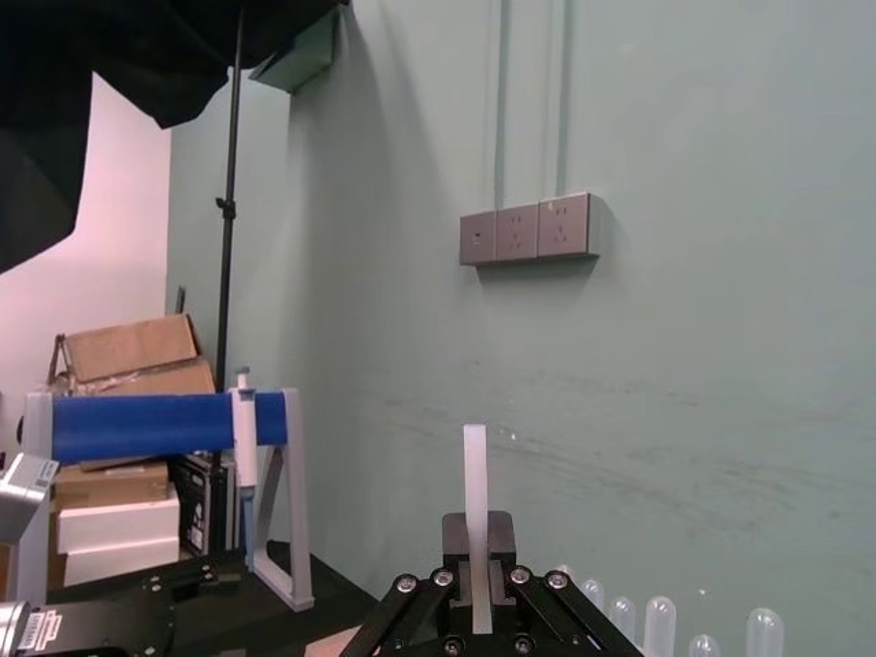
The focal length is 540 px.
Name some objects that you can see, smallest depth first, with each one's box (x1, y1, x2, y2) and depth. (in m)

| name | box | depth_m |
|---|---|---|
| blue roll | [52, 391, 287, 464] | 0.595 |
| black cloth | [48, 542, 376, 657] | 0.649 |
| grey wall socket | [495, 204, 538, 263] | 0.852 |
| grey wall socket | [460, 211, 497, 266] | 0.916 |
| black cloth | [0, 0, 348, 272] | 1.158 |
| white box | [64, 537, 179, 586] | 1.504 |
| white box | [57, 486, 179, 553] | 1.530 |
| brown cardboard box | [53, 461, 168, 511] | 1.636 |

